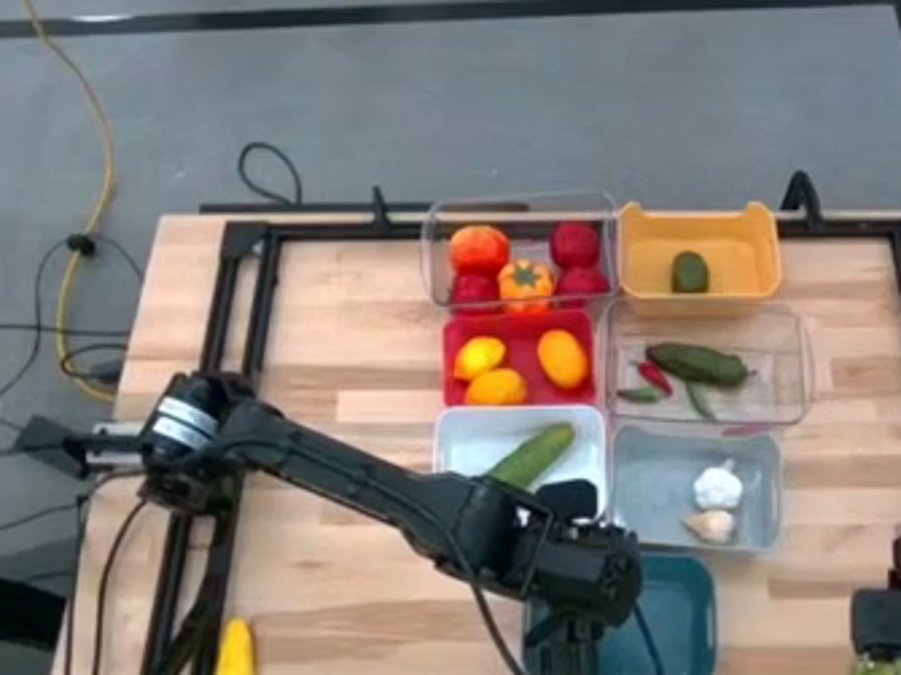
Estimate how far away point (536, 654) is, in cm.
77.0
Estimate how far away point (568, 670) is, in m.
0.75
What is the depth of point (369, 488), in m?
0.65
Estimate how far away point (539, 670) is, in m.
0.76
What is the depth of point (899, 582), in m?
0.80
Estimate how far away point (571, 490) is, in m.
0.82
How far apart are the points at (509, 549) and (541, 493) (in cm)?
13.6
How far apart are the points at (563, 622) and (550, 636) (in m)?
0.04
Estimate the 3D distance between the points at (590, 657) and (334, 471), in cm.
28.6
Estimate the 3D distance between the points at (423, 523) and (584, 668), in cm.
22.0
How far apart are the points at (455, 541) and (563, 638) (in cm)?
19.3
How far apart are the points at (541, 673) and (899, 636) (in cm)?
30.9
